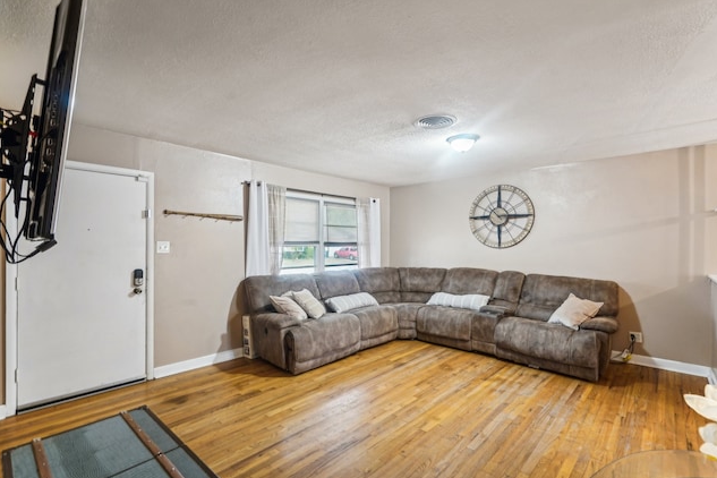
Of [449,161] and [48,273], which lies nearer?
[48,273]

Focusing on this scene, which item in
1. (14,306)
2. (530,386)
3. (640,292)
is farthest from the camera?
(640,292)

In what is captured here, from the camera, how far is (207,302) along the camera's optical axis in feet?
12.3

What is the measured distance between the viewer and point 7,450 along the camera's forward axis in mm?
2100

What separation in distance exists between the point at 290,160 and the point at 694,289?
15.0 ft

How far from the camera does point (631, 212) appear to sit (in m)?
3.86

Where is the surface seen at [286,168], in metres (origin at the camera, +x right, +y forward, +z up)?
(-0.96, 4.51, 0.94)

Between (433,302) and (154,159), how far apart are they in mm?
3831

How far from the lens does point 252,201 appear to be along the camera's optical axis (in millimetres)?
4111

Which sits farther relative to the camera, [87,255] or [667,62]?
[87,255]

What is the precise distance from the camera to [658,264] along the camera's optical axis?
3.69 m

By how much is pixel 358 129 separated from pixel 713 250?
3.76 meters

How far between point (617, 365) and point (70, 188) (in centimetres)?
567

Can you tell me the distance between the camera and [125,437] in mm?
2239

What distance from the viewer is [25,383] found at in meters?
2.69

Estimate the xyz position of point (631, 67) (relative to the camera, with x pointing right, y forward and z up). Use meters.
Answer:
(1.55, 1.93, 0.98)

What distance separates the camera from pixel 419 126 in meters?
2.91

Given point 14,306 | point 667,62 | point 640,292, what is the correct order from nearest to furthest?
point 667,62
point 14,306
point 640,292

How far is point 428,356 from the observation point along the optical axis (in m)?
4.02

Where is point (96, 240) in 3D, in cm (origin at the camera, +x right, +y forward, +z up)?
(-233, 303, -2)

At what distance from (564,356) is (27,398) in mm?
4672

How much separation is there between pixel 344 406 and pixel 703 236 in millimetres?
3961

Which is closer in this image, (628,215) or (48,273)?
(48,273)
